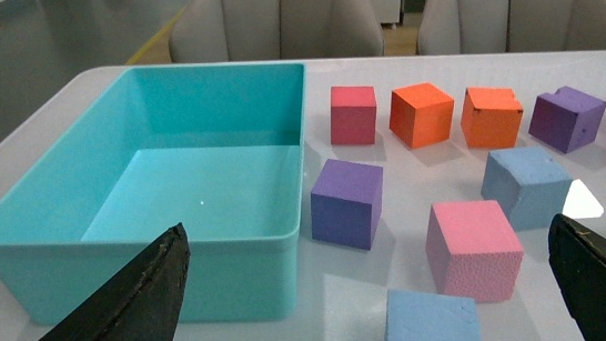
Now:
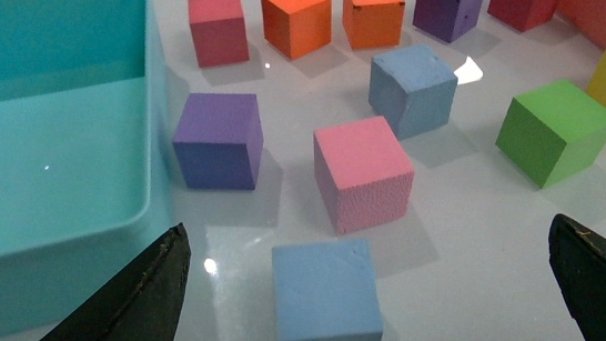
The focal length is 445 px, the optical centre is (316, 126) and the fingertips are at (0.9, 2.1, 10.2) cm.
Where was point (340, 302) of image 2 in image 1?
out of view
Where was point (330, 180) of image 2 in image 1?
[443, 246]
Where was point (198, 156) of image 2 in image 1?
[328, 209]
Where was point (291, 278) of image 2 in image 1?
[403, 317]
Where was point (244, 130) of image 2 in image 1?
[371, 193]
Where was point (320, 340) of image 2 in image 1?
out of view
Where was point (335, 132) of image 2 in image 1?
[451, 207]
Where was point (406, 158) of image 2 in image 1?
[516, 240]
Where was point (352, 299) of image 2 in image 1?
out of view
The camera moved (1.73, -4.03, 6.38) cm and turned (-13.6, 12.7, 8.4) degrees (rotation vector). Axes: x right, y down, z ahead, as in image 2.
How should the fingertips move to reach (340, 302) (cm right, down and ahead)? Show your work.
Match in image 1: out of view, so can't triangulate
Depth ≈ 24.9 cm
Right of the camera = (x − centre x) × depth / focal length = (340 − 316) × 24.9 / 445 = 1.3 cm
Down from the camera = (y − centre y) × depth / focal length = (302 − 126) × 24.9 / 445 = 9.8 cm
Offset = (right, down, depth) − fingertips = (1.3, 9.8, 24.9) − (0.9, 2.1, 10.2) = (0.4, 7.7, 14.7) cm
If I closed now, would that point be between the fingertips? no
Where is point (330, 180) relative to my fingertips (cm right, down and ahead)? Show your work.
Match in image 1: (443, 246)
Lens distortion: small
Corrected for the turn = (443, 246) rotated by (13.6, -12.7, -8.4) degrees = (346, 124)
Shift in y = 124 − 180 = -56 px
Pixels from centre = 124 − 126 = -2 px
Depth = (focal length × move down − pixels from centre × move ahead) / shift = (445 × (-4.03) − (-2) × 6.38) / (-56) = (-1793.35 − (-12.76)) / (-56) = -1780.59 / (-56) = 31.8 cm
Right of the camera = (x − centre x) × depth / focal length = (330 − 316) × 31.8 / 445 = 1.0 cm
Down from the camera = (y − centre y) × depth / focal length = (180 − 126) × 31.8 / 445 = 3.9 cm
Offset = (right, down, depth) − fingertips = (1.0, 3.9, 31.8) − (0.9, 2.1, 10.2) = (0.1, 1.8, 21.6) cm
If I closed now, would that point be between the fingertips? no
